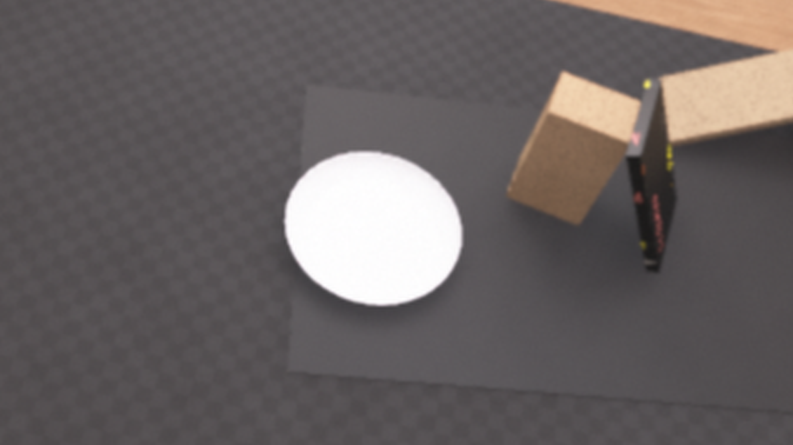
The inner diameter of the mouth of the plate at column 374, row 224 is 12.9 cm.
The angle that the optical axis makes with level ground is 56 degrees.
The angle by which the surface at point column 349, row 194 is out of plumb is 89 degrees.
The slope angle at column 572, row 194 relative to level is 90 degrees.
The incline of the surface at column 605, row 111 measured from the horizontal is 0 degrees.
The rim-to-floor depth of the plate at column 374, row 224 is 1.1 cm.
